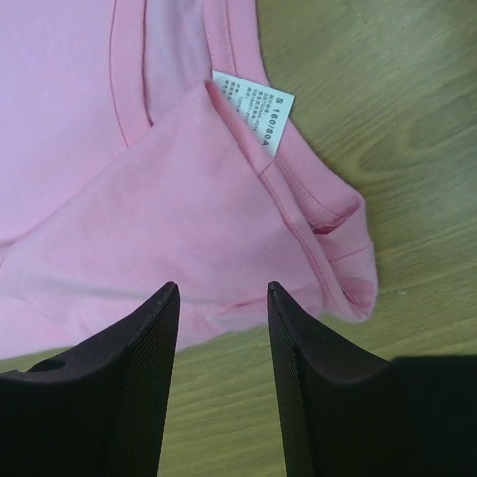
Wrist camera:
- the white label at 264,106 camera range: 0.18 metres.
- the pink t-shirt at 89,174 camera range: 0.23 metres.
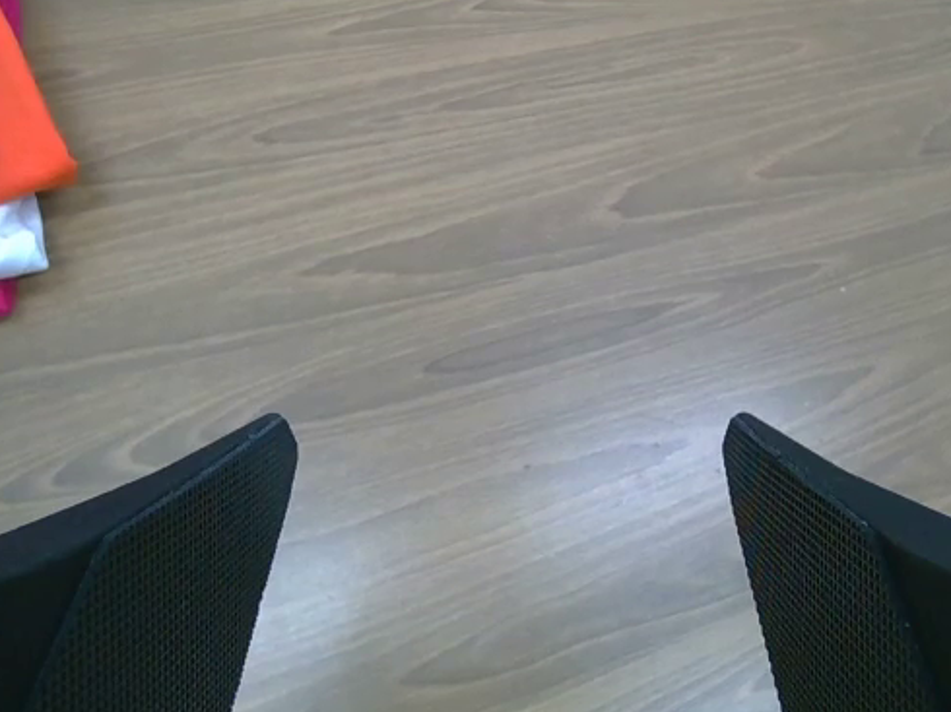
- the cloth at 2,142 camera range: 0.37 metres.
